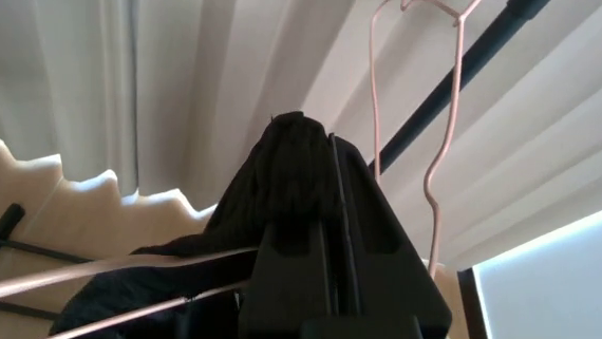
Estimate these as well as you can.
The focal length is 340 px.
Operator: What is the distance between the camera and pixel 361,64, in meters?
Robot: About 0.732 m from the camera.
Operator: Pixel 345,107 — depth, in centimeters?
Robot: Pixel 345,107 sits about 85.9 cm away.
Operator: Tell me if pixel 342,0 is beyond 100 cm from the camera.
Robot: no
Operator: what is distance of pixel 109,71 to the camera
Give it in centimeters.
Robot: Estimated at 80.6 cm.
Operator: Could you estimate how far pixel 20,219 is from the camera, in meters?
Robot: About 1.066 m from the camera.
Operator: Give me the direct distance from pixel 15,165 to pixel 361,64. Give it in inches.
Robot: Best guess: 47.5 in.
